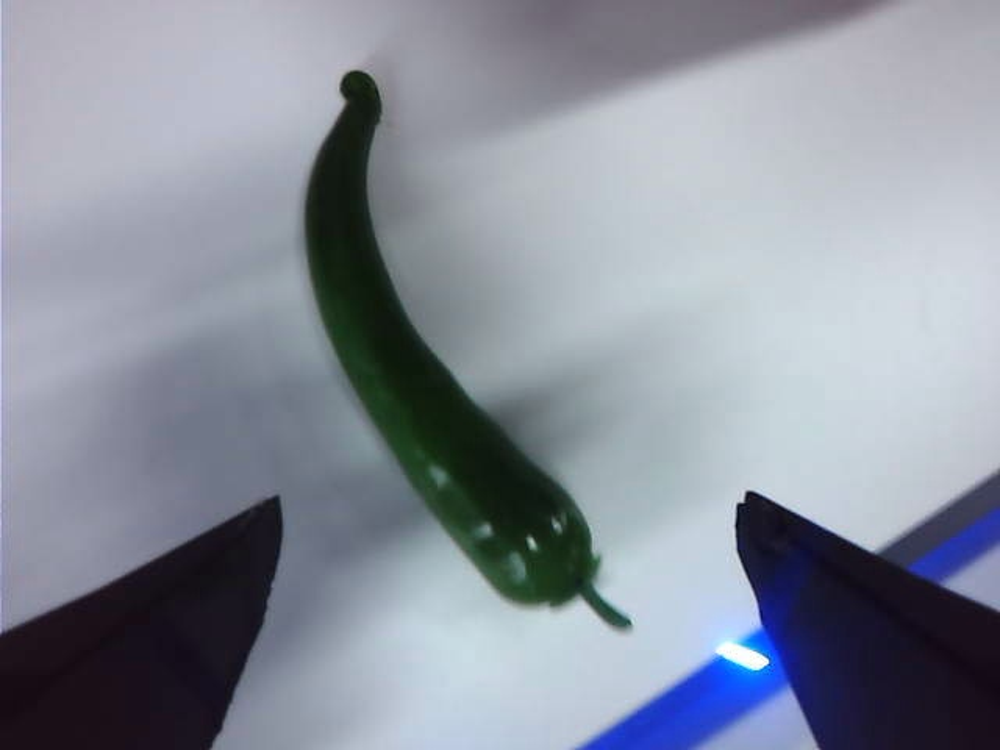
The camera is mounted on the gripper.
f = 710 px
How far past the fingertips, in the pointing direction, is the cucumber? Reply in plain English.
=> 5.4 cm ahead.
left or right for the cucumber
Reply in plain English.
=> Left, judging by the image.
